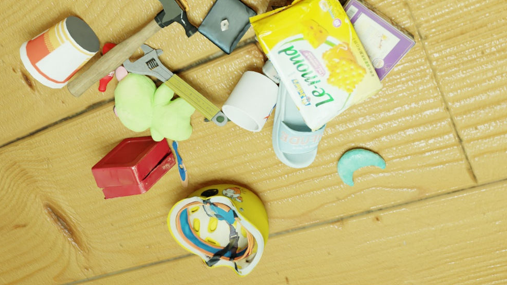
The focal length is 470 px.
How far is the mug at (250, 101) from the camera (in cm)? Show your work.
Opposite edges: (268, 77), (237, 125)
Real size across the view ≈ 11.9 cm
Size in pixels = √((268 − 237)² + (125 − 77)²) = 57 px
Depth = focal length × real size / size in pixels = 470 × 11.9 / 57 = 98.1 cm
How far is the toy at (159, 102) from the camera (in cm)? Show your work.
Opposite edges: (114, 91), (192, 128)
Real size across the view ≈ 19.3 cm
Size in pixels = √((192 − 114)² + (128 − 91)²) = 86 px
Depth = focal length × real size / size in pixels = 470 × 19.3 / 86 = 105.5 cm
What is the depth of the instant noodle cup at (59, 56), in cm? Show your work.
Opposite edges: (29, 73), (95, 33)
Real size across the view ≈ 16.8 cm
Size in pixels = √((95 − 29)² + (73 − 33)²) = 77 px
Depth = focal length × real size / size in pixels = 470 × 16.8 / 77 = 102.5 cm
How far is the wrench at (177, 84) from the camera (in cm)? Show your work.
Opposite edges: (127, 58), (227, 119)
Real size across the view ≈ 25.1 cm
Size in pixels = √((227 − 127)² + (119 − 58)²) = 117 px
Depth = focal length × real size / size in pixels = 470 × 25.1 / 117 = 100.8 cm
